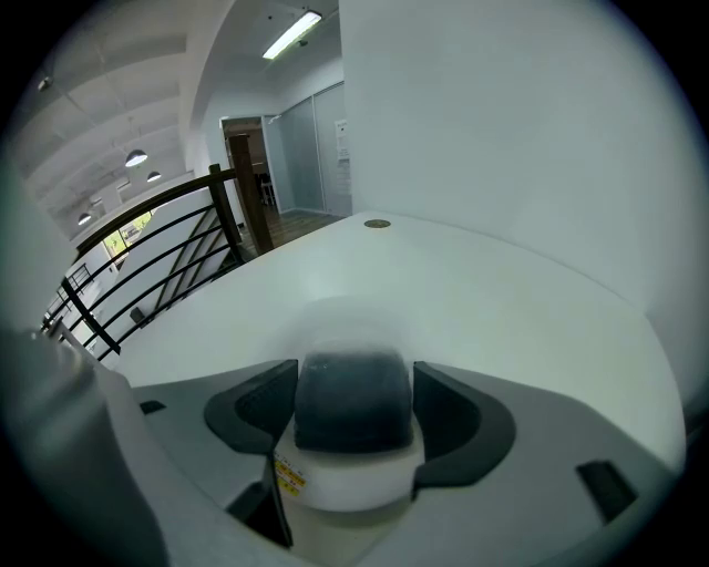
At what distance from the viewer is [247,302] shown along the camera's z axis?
20.1 cm

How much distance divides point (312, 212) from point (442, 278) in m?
4.283

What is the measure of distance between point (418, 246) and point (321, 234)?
0.674ft

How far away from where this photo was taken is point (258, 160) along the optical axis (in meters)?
3.801

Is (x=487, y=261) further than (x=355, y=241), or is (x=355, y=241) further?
(x=355, y=241)

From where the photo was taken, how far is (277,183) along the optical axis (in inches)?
153.48

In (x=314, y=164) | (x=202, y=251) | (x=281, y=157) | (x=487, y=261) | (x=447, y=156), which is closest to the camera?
(x=487, y=261)

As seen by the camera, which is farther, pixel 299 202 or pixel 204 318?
pixel 299 202

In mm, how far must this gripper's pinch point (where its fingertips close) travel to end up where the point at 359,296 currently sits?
99

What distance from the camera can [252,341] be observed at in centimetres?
15.2

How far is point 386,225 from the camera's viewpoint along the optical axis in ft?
1.267

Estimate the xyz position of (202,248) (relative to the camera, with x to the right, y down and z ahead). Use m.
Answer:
(-2.645, -0.576, 2.320)

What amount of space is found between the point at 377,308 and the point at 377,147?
17.22 inches

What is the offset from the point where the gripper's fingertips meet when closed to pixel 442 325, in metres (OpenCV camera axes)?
(0.100, -0.008, 0.051)

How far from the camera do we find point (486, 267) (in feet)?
0.736

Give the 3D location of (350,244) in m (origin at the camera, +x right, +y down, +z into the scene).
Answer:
(-0.004, -0.072, 0.318)

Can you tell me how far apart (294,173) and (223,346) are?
4.731 meters

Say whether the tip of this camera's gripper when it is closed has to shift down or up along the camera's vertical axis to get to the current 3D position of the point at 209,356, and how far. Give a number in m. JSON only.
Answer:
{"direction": "down", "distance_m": 0.025}

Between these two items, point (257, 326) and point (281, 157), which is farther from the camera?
point (281, 157)

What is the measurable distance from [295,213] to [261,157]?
6.421ft

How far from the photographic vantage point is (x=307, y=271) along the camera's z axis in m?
0.251

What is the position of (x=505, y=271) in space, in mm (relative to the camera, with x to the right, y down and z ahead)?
(242, -15, 210)

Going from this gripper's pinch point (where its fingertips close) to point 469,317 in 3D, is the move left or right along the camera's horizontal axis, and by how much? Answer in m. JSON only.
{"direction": "right", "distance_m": 0.135}

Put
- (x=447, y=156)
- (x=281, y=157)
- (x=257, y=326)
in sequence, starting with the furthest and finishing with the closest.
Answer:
(x=281, y=157)
(x=447, y=156)
(x=257, y=326)

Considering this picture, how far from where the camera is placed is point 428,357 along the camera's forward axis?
0.432 feet

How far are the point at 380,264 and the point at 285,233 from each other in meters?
3.098

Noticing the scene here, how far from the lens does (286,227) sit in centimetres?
317.1
